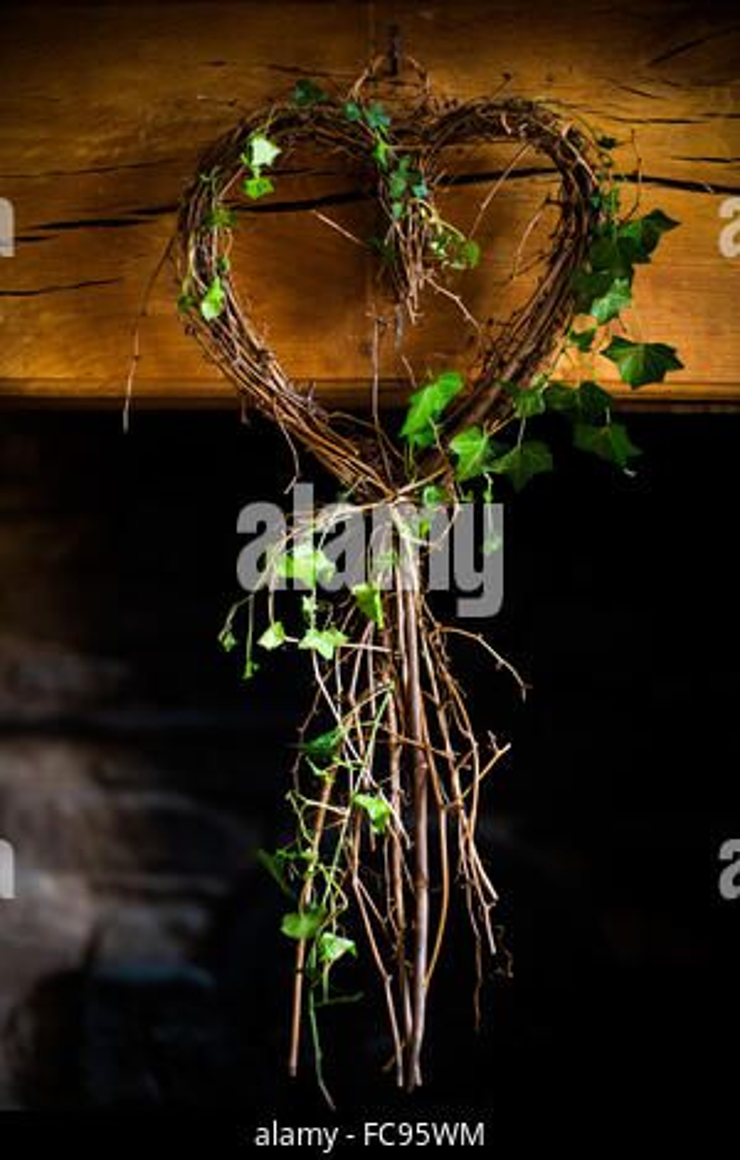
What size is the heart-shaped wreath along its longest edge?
60.5 cm

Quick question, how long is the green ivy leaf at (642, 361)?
4.8 cm

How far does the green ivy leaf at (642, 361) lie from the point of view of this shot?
64.8 cm

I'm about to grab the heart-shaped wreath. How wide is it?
26.4 cm

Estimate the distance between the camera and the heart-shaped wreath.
67.0 cm

